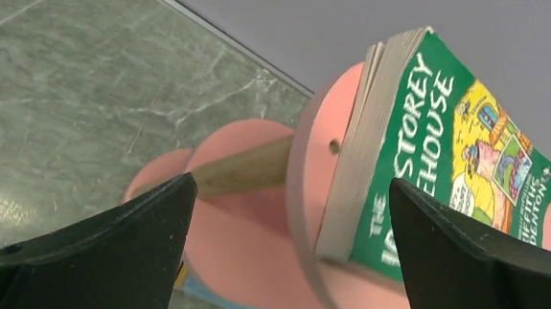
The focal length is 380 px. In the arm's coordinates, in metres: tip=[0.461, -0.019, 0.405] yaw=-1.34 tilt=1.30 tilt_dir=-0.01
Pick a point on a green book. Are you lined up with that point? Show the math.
Green book: at (441, 166)
Spot straight below the gripper: (80, 235)
Gap right in the image ≈ 0.101 m
Gap up in the image ≈ 0.024 m
Image right, in the arm's axes = (cos(yaw), sin(yaw)) = (cos(-1.34), sin(-1.34)) = (0.229, -0.973)
Image up, in the arm's axes = (-sin(yaw), cos(yaw)) = (0.973, 0.229)
Move = gap right × image right + gap up × image up = 0.101 × (0.229, -0.973) + 0.024 × (0.973, 0.229) = (0.046, -0.093) m
Target = tip + move = (0.461, -0.019) + (0.046, -0.093) = (0.507, -0.112) m
Length of the move = √(0.046² + (-0.093)²) = 0.104 m
Lined up (within 0.02 m)? 0.104 ≥ 0.02, so no
